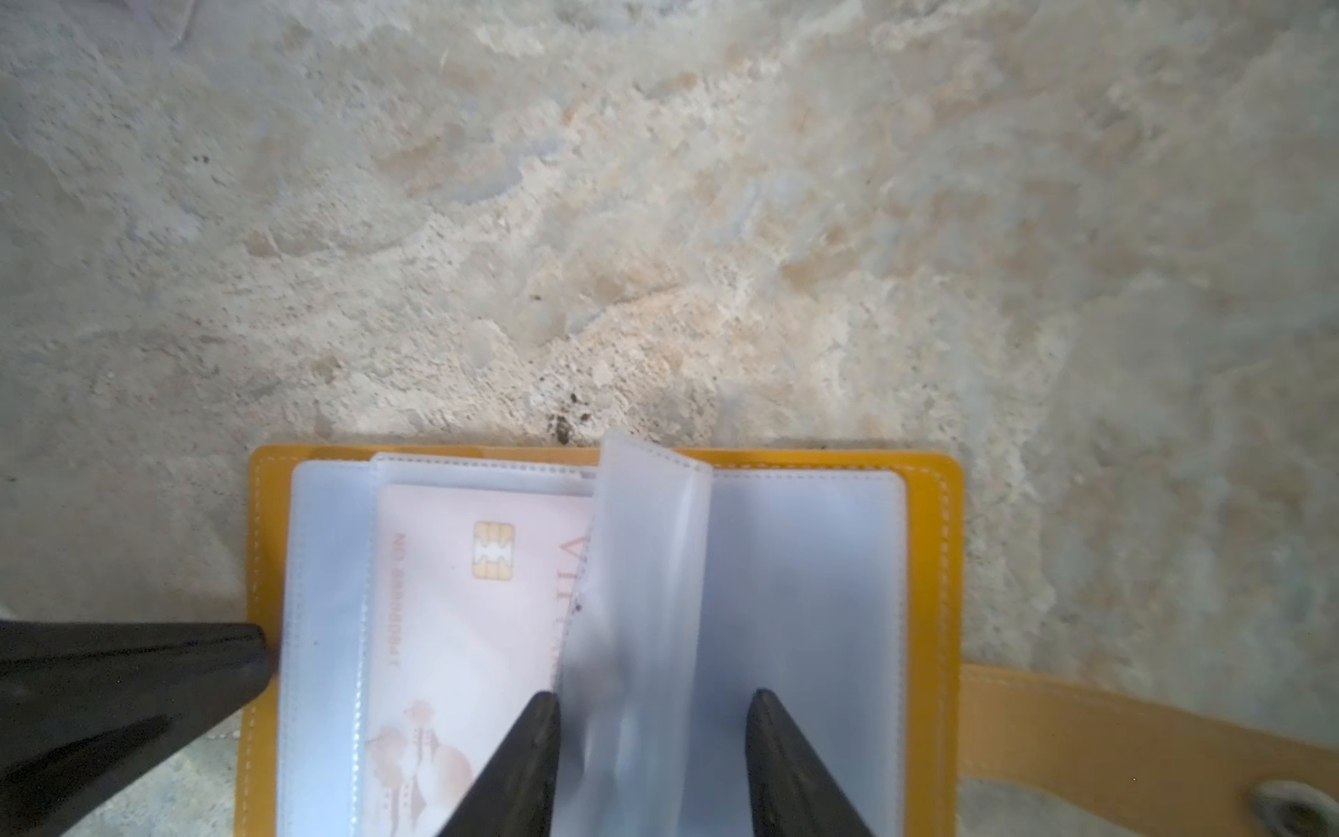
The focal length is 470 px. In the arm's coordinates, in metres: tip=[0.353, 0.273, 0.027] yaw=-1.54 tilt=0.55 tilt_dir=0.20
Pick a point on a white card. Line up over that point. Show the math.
White card: at (476, 553)
Going straight down, the gripper lands at: (640, 718)
Offset right in the image ≈ -0.036 m
Offset up in the image ≈ 0.030 m
Image right, in the arm's axes = (cos(yaw), sin(yaw)) = (cos(-1.54), sin(-1.54)) = (0.031, -1.000)
Image up, in the arm's axes = (-sin(yaw), cos(yaw)) = (1.000, 0.031)
Move = offset right × image right + offset up × image up = -0.036 × (0.031, -1.000) + 0.030 × (1.000, 0.031) = (0.029, 0.037) m
Target = tip + move = (0.353, 0.273) + (0.029, 0.037) = (0.382, 0.310) m
Distance to move = √(0.029² + 0.037²) = 0.047 m
Already lined up (within 0.02 m)? 0.047 ≥ 0.02, so no
